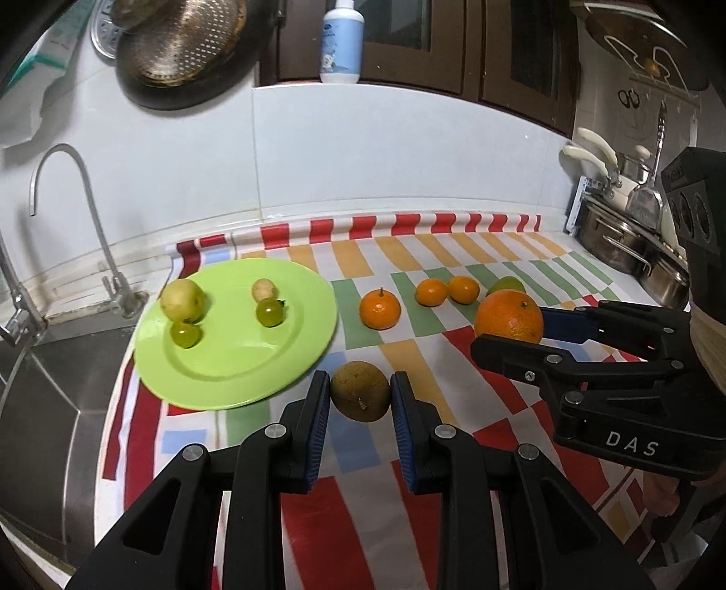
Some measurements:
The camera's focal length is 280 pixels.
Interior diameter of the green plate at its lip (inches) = 7.7
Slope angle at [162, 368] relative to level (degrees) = 19
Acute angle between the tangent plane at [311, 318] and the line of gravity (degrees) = 72
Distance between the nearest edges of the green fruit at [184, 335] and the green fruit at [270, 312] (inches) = 2.4
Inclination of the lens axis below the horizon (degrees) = 37
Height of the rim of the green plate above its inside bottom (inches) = 0.6
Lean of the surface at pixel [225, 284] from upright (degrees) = 72
